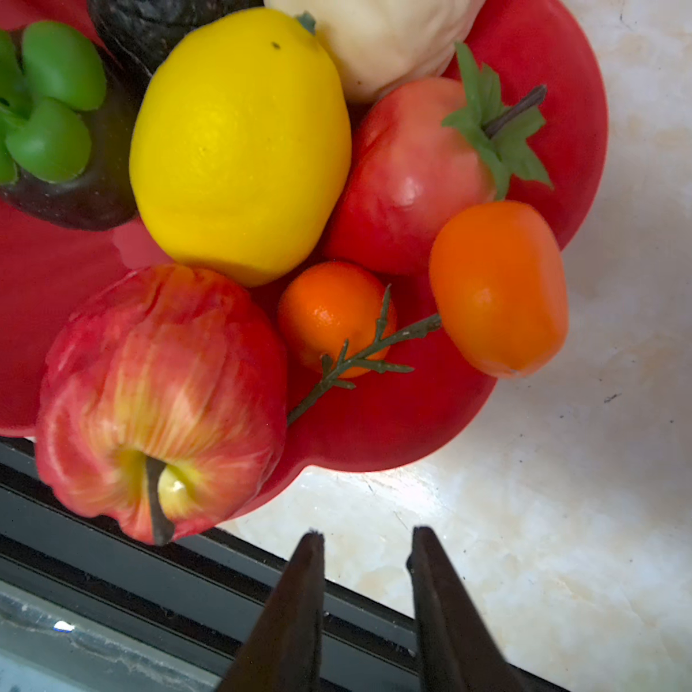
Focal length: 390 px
1. If a detector's box for the lemon at (242, 144) landed squarely on the strawberry at (412, 174), is the box displaced to the right or left of where it belongs?
right
2. Compared with the spot now at the image centre, does the lemon at (242, 144) slip out of the picture earlier or later when the camera turns right?
earlier
3. To touch the strawberry at (412, 174) and then the green cap at (26, 120), should the gripper travel to the left or right?
left
4. Because of the green cap at (26, 120), which side of the frame is the safe lane, left or right?
right
5. Moving straight at a fixed speed, which of the red apple at (164, 401) or the small orange at (331, 312) would take the camera more seconds to touch?
the small orange
